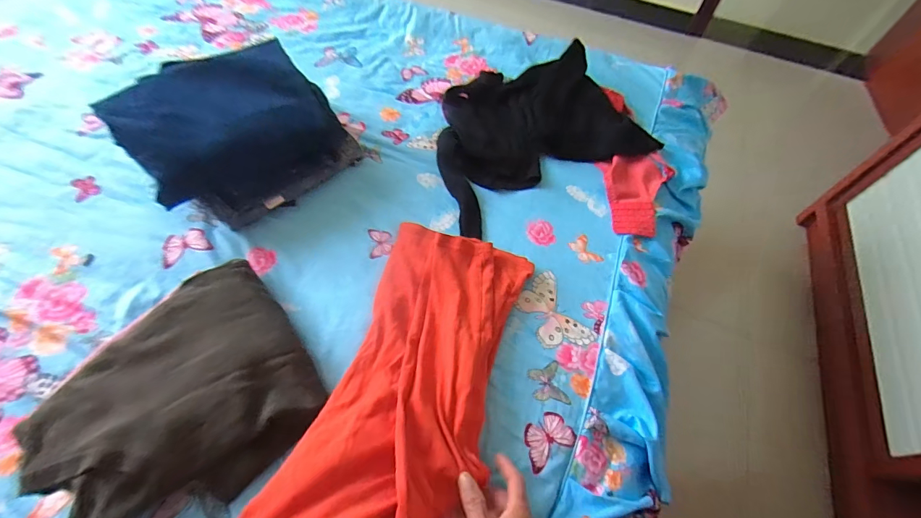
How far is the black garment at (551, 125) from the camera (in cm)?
77.3
